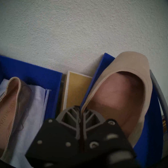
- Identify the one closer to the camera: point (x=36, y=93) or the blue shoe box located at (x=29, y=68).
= blue shoe box located at (x=29, y=68)
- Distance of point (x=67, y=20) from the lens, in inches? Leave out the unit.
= 6.3
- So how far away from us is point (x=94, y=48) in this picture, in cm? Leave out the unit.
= 21.7
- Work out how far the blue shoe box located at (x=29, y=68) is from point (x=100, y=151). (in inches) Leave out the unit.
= 8.4
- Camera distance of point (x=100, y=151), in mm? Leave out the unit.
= 47
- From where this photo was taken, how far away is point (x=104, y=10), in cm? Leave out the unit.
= 14.3
